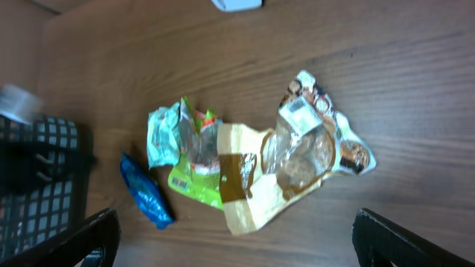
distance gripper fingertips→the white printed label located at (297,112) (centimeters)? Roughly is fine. roughly 25 cm
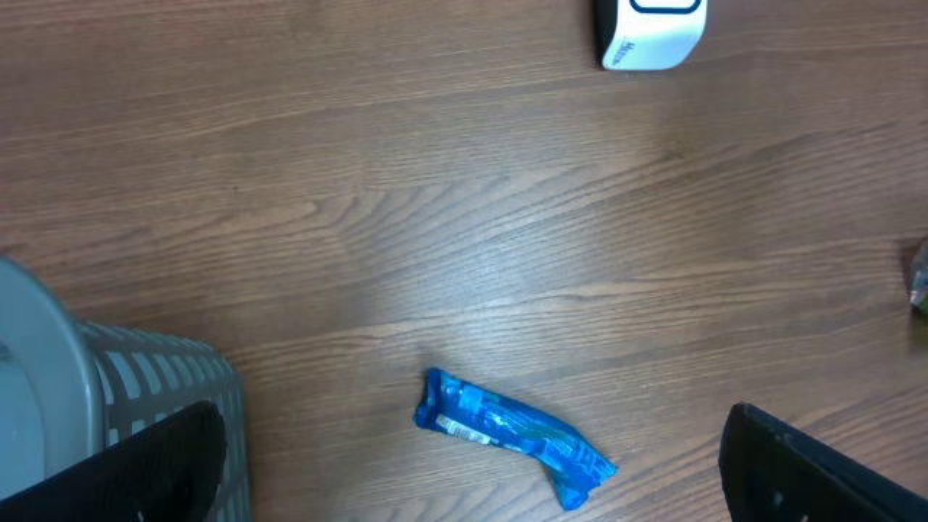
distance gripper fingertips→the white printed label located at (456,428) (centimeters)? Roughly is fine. roughly 33 cm
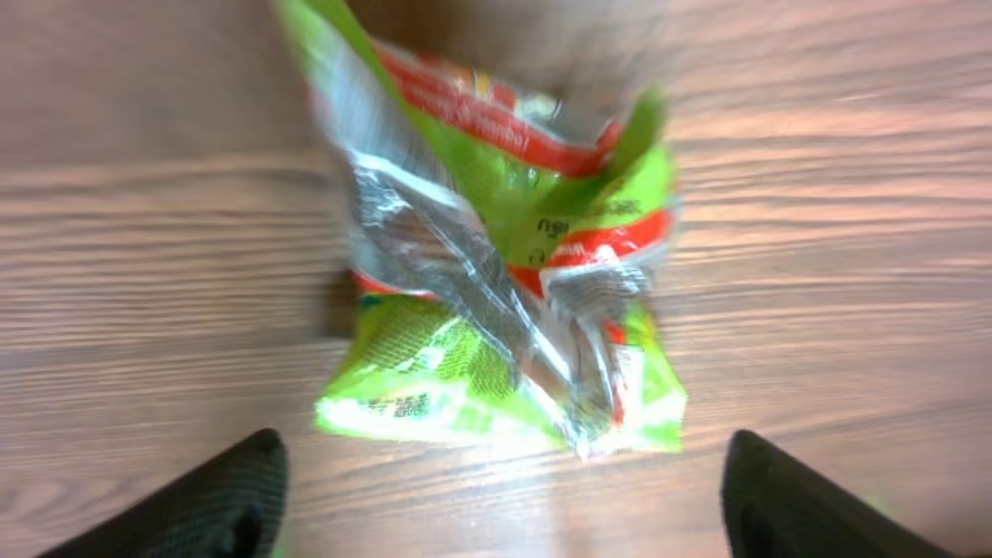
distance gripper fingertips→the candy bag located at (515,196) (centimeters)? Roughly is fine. roughly 8 cm
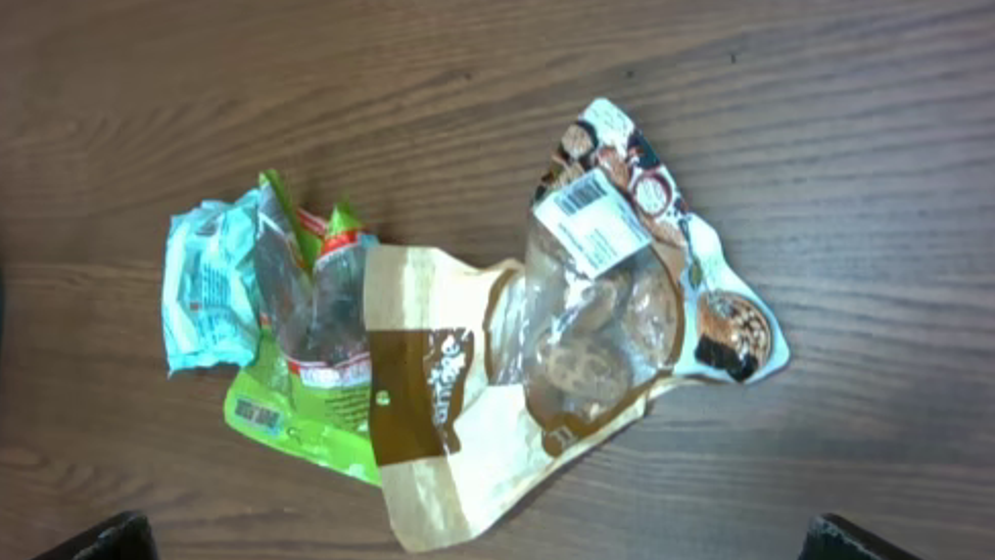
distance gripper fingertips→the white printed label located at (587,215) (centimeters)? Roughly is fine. roughly 24 cm
